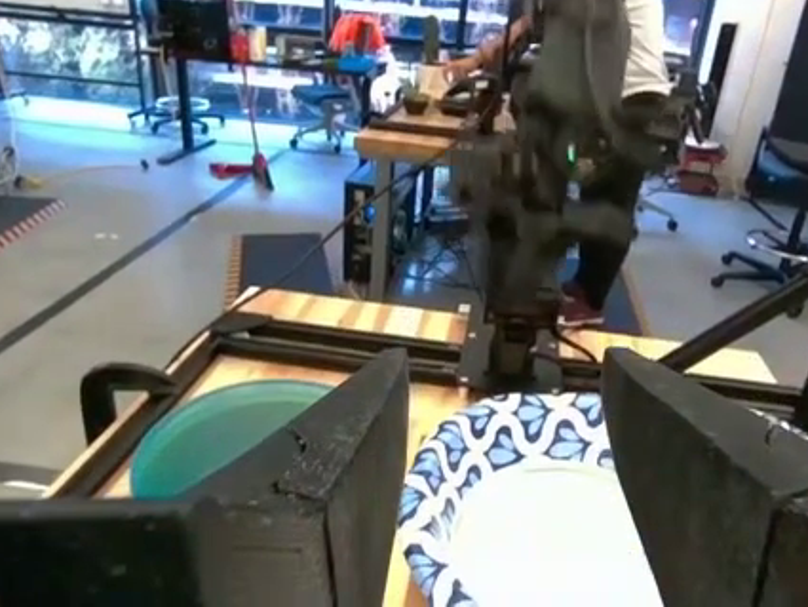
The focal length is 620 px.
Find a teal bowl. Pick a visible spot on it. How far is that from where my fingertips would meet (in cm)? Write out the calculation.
Where the fingertips would meet: pixel (508, 378), depth ≈ 11.0 cm
Teal bowl: pixel (206, 434), depth ≈ 32.9 cm
Ahead = object depth − fingertip depth = 32.9 − 11.0 = 21.9 cm
Right of the fingertips ≈ -14.2 cm
Down from the fingertips ≈ 6.9 cm
Total distance = √(ahead² + right² + down²) = √(21.9² + (-14.2)² + 6.9²) = 27.0 cm
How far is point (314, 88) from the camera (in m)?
5.033
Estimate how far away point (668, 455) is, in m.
0.080
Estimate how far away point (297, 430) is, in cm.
7.2
